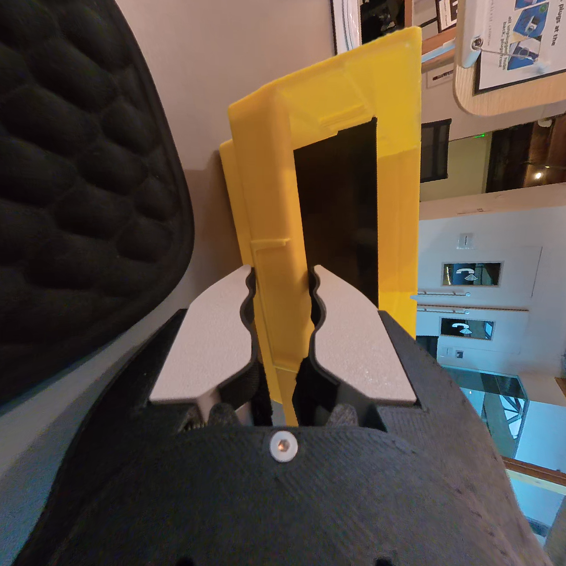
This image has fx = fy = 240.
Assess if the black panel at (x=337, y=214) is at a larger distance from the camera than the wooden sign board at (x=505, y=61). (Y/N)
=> N
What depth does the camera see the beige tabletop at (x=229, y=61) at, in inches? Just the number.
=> 5.8
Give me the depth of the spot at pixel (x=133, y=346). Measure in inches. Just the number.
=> 4.0
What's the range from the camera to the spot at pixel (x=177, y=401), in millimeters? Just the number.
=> 62
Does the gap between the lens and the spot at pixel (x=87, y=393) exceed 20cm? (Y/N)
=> N
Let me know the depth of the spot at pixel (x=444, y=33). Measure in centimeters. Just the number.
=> 180.5
